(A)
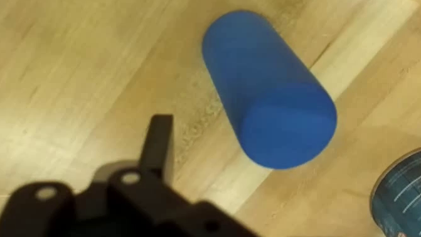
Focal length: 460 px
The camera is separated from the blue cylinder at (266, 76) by 167 millimeters.
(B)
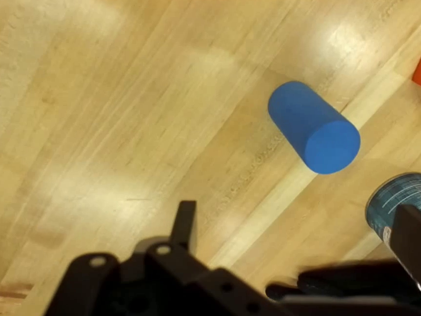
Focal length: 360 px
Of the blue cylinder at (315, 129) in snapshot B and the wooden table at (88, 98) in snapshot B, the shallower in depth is the blue cylinder.
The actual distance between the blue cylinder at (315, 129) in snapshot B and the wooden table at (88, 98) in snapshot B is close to 159 millimeters.
